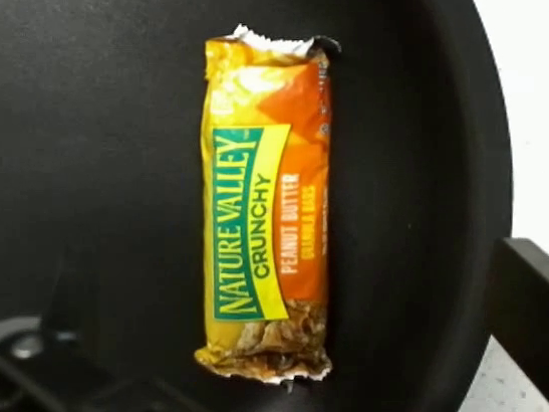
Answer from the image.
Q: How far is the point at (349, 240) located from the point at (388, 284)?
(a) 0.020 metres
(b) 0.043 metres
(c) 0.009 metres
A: a
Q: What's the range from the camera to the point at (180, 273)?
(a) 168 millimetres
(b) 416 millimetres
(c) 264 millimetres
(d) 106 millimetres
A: c
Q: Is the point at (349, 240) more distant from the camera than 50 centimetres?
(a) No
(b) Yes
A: a
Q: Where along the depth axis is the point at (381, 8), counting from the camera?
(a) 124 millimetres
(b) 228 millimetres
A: b
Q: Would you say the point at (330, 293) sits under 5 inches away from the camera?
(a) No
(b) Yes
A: a
